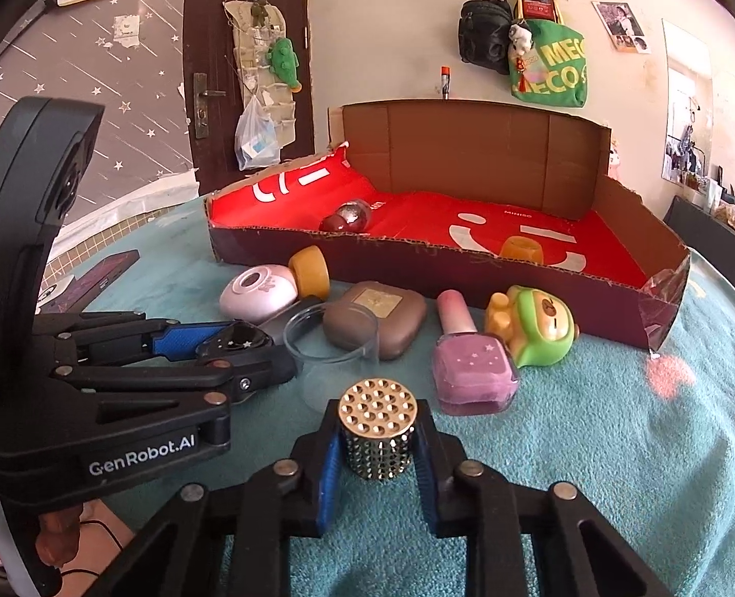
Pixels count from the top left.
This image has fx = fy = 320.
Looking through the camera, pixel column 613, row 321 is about 14.3 centimetres away.
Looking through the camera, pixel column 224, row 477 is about 10.0 centimetres away.
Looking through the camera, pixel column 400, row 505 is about 9.1 centimetres away.
